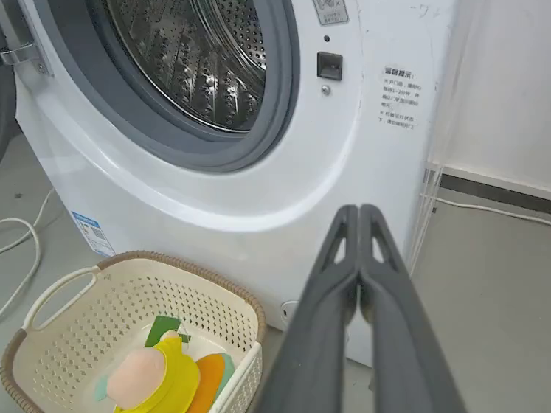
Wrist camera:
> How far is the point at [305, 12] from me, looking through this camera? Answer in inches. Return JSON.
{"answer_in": 11.3}
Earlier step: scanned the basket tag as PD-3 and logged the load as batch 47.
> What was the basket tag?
PD-3
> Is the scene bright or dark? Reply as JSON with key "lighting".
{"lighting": "bright"}
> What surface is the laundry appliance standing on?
A plain grey floor
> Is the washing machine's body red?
No, the washing machine's body is white.
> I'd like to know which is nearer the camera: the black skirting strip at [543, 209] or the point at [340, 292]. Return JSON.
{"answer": "point at [340, 292]"}
